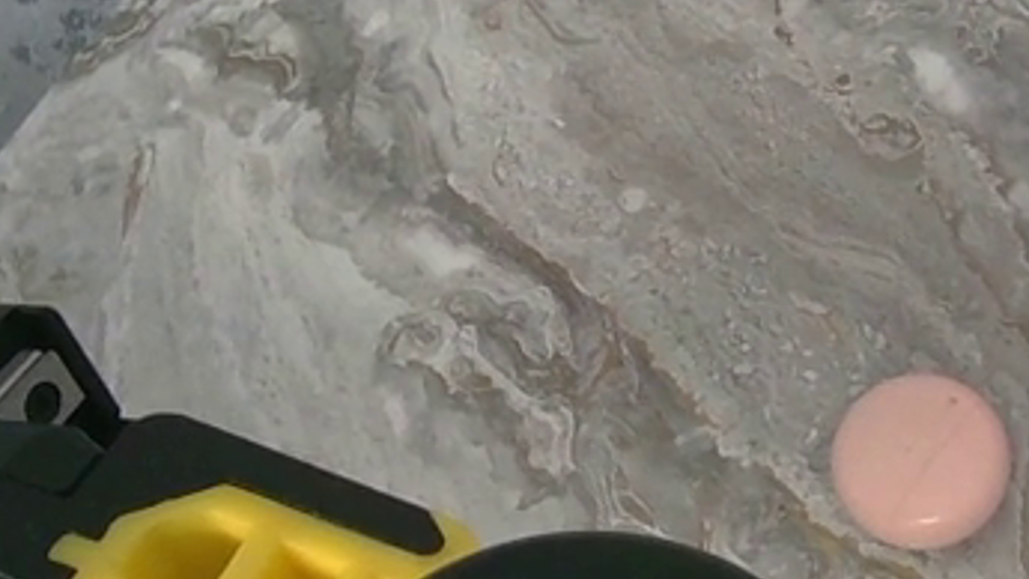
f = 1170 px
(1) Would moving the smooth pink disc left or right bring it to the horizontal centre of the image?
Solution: left
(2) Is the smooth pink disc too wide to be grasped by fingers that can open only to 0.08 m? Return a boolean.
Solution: false
